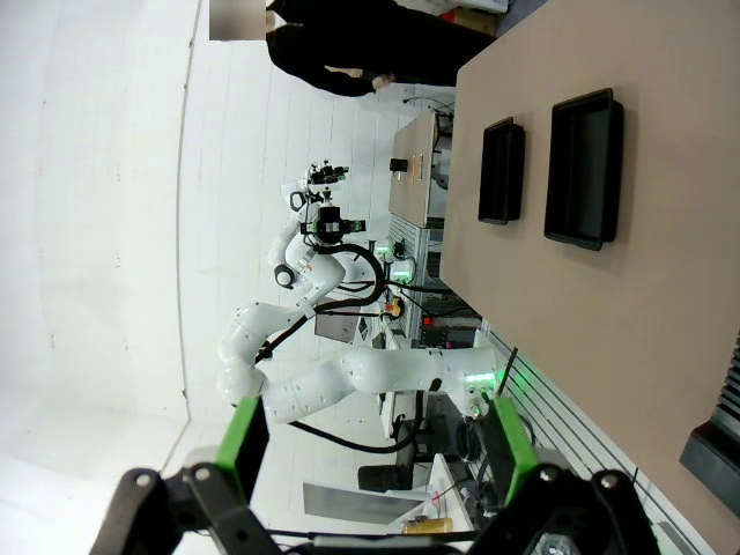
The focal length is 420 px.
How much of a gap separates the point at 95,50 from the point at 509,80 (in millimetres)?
3909

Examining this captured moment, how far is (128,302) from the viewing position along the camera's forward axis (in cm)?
338.1

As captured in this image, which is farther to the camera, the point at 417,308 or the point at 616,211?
the point at 417,308

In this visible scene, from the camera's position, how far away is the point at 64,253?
3.150 m

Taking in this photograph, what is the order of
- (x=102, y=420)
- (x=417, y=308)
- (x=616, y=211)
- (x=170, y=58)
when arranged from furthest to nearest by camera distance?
(x=102, y=420) > (x=170, y=58) > (x=417, y=308) > (x=616, y=211)

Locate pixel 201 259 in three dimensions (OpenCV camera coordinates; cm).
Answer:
(-149.6, -25.0, 345.4)

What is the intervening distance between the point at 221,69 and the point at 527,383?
11.536ft

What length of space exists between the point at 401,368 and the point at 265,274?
2.816 meters

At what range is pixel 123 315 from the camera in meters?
3.395

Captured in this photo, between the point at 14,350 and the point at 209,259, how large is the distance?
2595mm

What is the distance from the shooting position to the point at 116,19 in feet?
8.895

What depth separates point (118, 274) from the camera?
10.841 ft

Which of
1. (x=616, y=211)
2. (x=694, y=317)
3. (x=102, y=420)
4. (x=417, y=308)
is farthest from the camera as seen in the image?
(x=102, y=420)

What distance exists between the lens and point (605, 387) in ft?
1.396

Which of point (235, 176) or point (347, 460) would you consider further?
point (347, 460)

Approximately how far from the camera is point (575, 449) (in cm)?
65.2

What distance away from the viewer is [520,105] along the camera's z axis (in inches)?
26.20

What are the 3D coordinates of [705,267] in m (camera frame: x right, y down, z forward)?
(0.301, -0.018, 0.285)

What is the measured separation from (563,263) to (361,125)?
3.257m

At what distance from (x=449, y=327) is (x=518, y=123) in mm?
1750

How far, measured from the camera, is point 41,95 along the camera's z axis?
107.60 inches

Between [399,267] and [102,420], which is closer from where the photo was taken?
[399,267]

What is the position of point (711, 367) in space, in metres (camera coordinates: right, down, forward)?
(0.297, 0.069, 0.268)
